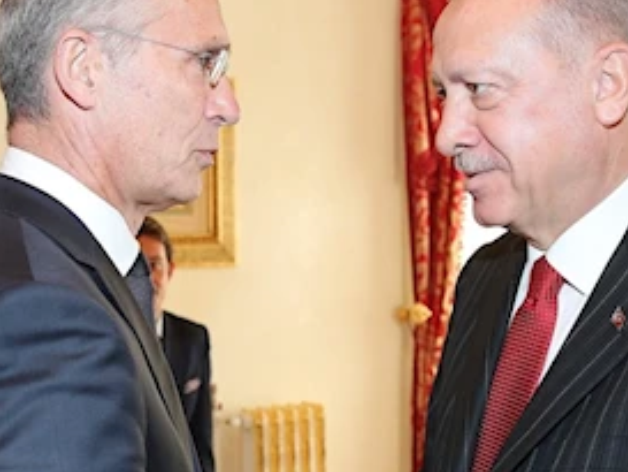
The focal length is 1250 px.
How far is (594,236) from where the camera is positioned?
1848mm

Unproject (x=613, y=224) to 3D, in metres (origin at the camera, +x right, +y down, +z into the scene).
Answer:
(0.45, -0.02, 1.85)

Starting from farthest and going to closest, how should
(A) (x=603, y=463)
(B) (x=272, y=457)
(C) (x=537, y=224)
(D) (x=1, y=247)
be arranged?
(B) (x=272, y=457)
(C) (x=537, y=224)
(A) (x=603, y=463)
(D) (x=1, y=247)

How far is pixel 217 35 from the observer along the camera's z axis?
1.56 metres

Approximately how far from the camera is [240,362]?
20.1ft

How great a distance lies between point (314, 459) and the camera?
20.1ft

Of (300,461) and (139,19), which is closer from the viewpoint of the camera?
(139,19)

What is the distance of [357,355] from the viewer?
6.60 meters

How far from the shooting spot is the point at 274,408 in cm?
608

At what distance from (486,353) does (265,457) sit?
4.08 metres

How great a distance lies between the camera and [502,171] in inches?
73.8

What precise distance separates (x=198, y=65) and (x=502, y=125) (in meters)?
0.52

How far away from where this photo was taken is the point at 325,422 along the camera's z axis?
6.43 meters

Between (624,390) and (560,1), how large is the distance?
0.59m

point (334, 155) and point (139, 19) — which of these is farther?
point (334, 155)

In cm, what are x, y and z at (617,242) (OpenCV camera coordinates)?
(45, 1, 184)

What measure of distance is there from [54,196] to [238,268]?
4695 millimetres

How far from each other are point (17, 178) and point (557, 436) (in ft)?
2.52

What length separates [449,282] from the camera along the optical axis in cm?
669

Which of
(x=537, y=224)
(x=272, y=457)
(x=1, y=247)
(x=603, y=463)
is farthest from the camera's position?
(x=272, y=457)

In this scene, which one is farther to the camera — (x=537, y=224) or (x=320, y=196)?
(x=320, y=196)

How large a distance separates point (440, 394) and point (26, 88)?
90 cm

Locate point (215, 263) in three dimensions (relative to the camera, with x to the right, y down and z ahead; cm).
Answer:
(-47, 13, 599)
